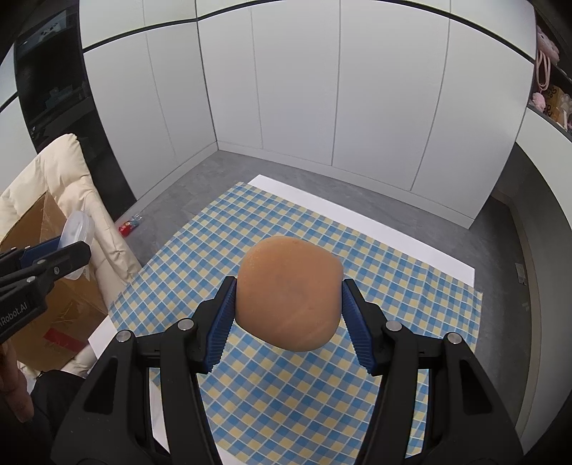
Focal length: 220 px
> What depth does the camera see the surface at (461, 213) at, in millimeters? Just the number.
943
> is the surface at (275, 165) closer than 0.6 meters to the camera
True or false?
False
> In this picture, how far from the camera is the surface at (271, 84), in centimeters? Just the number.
101.6
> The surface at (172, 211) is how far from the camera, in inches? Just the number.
44.9
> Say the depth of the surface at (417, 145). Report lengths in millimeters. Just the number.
868
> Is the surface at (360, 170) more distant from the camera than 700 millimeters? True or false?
True
